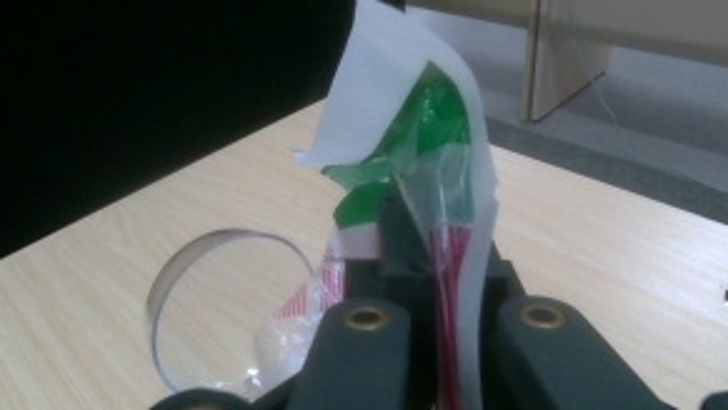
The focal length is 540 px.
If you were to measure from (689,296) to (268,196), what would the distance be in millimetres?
381

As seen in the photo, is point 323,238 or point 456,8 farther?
point 456,8

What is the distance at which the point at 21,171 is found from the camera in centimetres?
71.4

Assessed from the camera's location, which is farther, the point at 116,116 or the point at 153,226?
the point at 116,116

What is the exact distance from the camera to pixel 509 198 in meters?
0.517

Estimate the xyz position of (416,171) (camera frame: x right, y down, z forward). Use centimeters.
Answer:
(1.0, -0.6, 10.3)

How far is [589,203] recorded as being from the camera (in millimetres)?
500

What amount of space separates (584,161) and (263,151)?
1.258 meters

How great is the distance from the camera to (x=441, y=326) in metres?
0.081

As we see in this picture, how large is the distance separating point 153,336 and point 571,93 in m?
1.962

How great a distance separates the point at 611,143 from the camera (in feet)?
5.493

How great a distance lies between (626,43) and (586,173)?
15.03 inches

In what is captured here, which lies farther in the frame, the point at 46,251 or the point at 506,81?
the point at 506,81

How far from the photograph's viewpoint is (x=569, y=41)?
1.779 meters

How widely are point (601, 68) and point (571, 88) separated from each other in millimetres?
214

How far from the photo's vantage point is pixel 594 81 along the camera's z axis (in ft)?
6.604

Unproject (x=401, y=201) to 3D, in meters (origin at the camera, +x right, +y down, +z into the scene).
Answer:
(0.008, -0.001, 0.109)

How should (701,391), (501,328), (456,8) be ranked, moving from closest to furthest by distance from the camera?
(501,328) < (701,391) < (456,8)

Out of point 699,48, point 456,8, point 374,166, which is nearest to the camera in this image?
point 374,166

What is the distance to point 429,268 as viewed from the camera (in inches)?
3.32

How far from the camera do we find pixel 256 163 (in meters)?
0.607

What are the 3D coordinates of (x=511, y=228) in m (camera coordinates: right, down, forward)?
(0.131, 0.021, 0.482)

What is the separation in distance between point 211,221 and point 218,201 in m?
0.034
